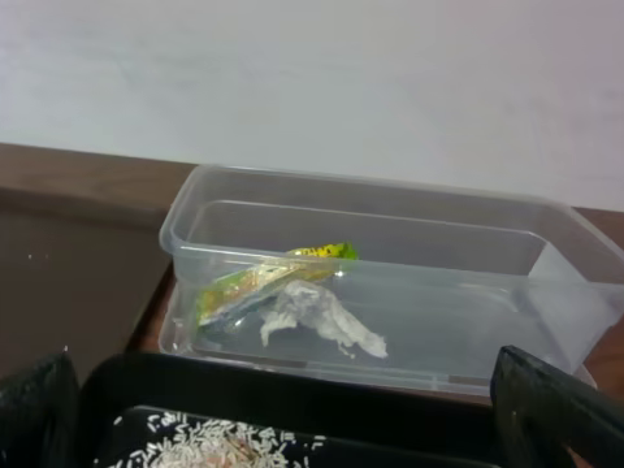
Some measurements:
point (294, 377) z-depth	24.7 cm
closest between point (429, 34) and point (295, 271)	Point (295, 271)
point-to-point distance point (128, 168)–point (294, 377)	43.3 cm
